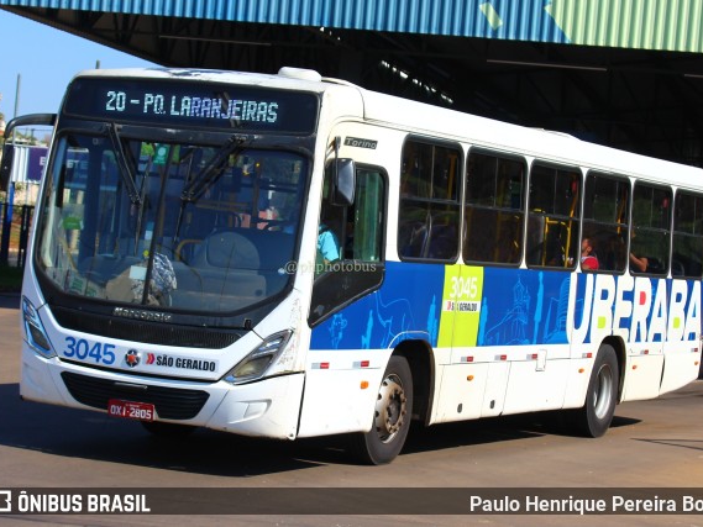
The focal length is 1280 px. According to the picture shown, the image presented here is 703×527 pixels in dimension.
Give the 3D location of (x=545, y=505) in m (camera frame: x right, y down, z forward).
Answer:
(1.46, 1.82, 9.60)

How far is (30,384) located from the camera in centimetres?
968

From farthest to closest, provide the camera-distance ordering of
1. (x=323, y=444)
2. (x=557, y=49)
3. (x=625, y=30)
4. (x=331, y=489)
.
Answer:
(x=557, y=49) → (x=625, y=30) → (x=323, y=444) → (x=331, y=489)

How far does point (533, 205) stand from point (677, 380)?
180 inches

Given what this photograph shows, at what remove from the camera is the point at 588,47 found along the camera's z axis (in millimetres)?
25834

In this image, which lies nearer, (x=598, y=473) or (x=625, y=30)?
(x=598, y=473)

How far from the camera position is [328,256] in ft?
31.4

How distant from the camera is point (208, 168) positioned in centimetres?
943

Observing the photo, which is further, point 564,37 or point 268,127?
point 564,37

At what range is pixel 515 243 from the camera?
12.3 meters

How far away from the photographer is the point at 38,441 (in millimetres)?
10349

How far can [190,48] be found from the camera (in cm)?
2925

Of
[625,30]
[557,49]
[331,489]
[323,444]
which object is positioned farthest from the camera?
[557,49]

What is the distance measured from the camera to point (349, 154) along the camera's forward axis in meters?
9.79

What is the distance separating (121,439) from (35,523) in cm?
362

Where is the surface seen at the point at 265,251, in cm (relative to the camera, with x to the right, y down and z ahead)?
(-63, -9, 932)

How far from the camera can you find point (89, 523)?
737 cm

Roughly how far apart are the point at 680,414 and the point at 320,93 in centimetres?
1077

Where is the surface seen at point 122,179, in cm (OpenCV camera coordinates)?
(-172, -63, 963)

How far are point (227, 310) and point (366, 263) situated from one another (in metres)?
1.36

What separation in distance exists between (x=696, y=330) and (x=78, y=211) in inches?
369

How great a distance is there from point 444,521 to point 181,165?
3253 millimetres

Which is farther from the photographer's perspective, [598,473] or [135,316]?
[598,473]
